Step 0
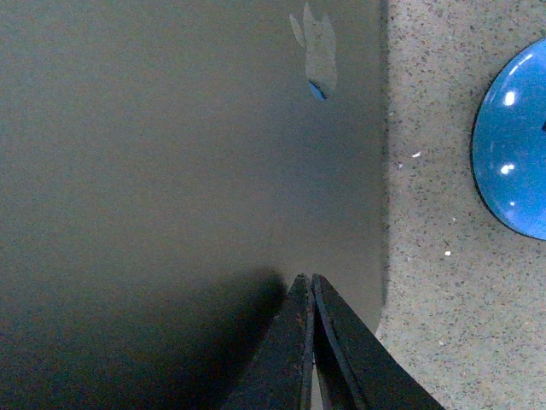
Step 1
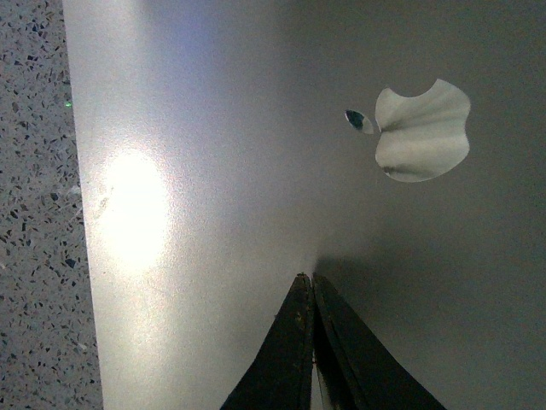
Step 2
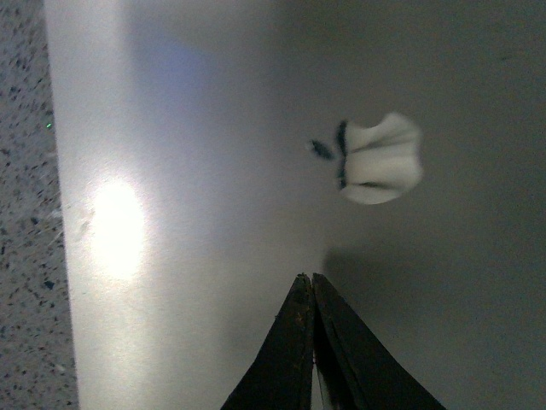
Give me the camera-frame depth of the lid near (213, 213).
114 millimetres
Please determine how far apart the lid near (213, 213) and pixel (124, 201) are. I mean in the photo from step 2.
31 millimetres
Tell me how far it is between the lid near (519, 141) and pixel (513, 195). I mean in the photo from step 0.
35 millimetres
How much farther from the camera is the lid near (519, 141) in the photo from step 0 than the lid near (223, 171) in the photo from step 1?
103 millimetres
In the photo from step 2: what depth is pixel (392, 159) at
117 millimetres
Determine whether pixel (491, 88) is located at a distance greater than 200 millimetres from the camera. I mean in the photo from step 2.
No
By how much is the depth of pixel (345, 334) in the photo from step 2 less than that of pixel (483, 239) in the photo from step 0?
167 millimetres
